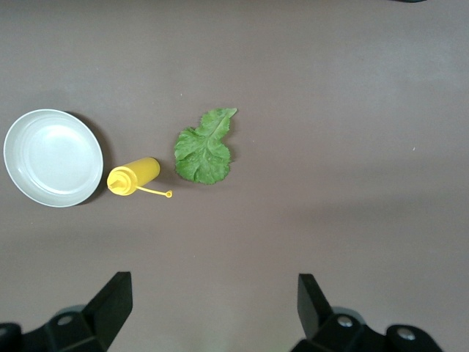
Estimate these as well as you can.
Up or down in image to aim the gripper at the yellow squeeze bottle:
up
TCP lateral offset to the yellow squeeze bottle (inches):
6.2 left
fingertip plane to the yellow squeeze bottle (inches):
11.2
